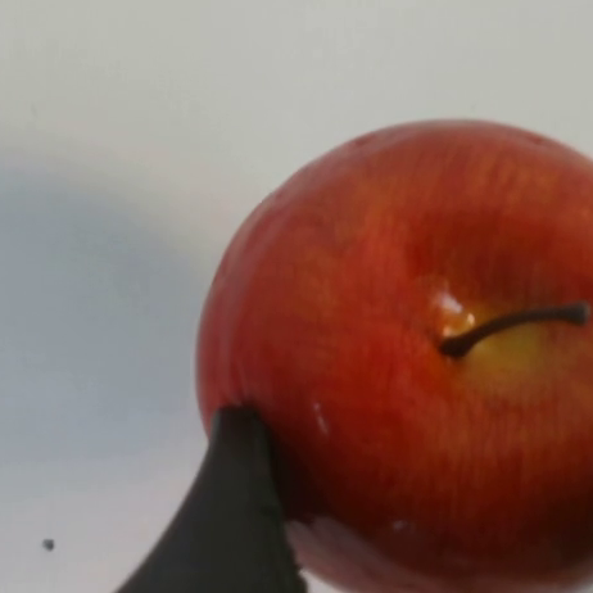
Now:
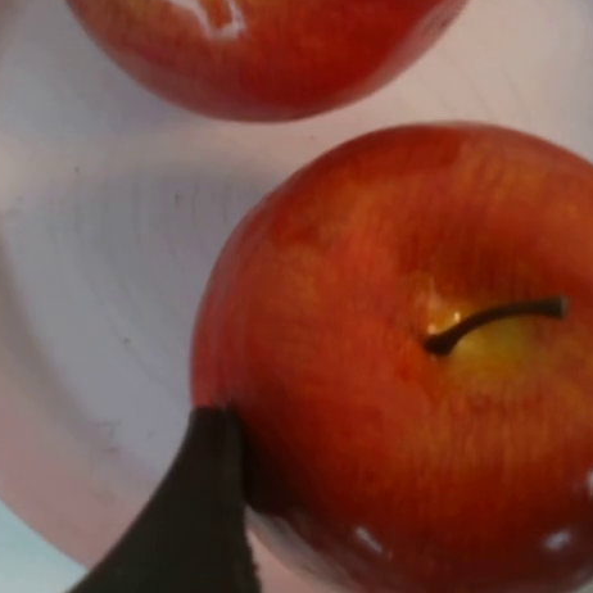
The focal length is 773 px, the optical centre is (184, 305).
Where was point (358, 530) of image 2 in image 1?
moved
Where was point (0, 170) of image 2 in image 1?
out of view
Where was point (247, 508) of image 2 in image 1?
on the gripper
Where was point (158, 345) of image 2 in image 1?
out of view
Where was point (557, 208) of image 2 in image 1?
moved
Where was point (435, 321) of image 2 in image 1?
moved
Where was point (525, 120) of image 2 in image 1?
out of view
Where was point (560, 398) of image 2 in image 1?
moved
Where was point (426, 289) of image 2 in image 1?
moved
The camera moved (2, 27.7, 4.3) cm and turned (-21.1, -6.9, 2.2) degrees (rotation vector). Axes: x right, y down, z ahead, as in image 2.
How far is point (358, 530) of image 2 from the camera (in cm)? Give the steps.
In image 1: it moved, so can't triangulate
Estimated depth ≈ 10.3 cm
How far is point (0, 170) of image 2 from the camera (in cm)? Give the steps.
In image 1: out of view, so can't triangulate
Estimated depth ≈ 19.0 cm
